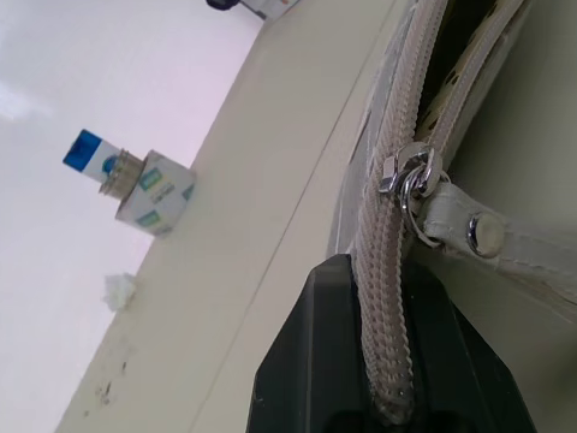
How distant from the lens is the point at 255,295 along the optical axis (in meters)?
0.277

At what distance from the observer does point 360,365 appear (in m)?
0.062

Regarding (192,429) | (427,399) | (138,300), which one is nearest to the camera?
(427,399)

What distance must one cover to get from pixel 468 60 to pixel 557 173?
0.169 ft

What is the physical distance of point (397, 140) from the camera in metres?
0.078

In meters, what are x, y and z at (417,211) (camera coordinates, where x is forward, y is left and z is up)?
(0.071, -0.019, 0.001)

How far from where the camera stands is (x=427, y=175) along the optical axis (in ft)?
0.233

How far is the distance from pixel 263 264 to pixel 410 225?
0.722 ft

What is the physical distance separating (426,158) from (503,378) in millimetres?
34

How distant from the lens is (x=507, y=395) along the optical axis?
59 mm

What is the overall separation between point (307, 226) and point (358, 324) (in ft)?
0.636

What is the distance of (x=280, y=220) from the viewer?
0.297 m

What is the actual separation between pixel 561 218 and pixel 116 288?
20.76 inches

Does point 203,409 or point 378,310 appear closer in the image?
point 378,310

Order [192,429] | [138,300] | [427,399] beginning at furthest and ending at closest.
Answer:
[138,300]
[192,429]
[427,399]

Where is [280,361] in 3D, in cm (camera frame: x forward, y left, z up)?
(6.5, 0.1, -2.0)

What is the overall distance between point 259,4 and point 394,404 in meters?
0.568

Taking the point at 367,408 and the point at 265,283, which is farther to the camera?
the point at 265,283

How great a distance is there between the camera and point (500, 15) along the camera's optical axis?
10.0 centimetres

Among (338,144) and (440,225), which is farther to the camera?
(338,144)

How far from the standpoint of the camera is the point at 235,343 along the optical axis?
0.884ft

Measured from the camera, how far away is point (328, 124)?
0.304 meters

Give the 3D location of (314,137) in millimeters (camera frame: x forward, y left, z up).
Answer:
(314, -17, 52)
